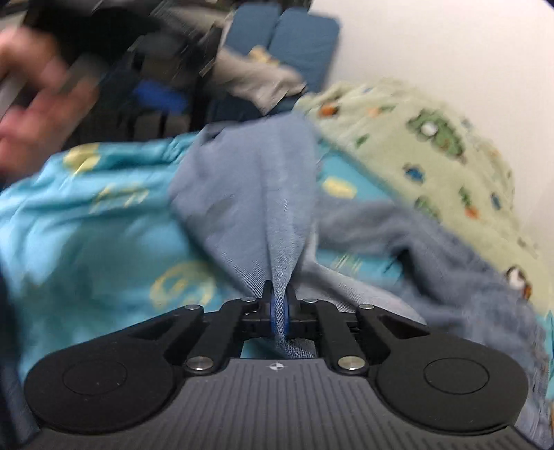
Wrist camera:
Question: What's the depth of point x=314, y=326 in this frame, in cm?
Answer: 9.0cm.

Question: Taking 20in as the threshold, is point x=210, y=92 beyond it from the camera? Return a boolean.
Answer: True

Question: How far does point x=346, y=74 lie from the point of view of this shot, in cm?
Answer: 109.9cm.

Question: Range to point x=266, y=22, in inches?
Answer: 42.7in.

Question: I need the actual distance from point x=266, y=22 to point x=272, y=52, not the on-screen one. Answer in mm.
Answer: 197mm.

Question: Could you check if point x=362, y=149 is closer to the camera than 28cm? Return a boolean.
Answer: False

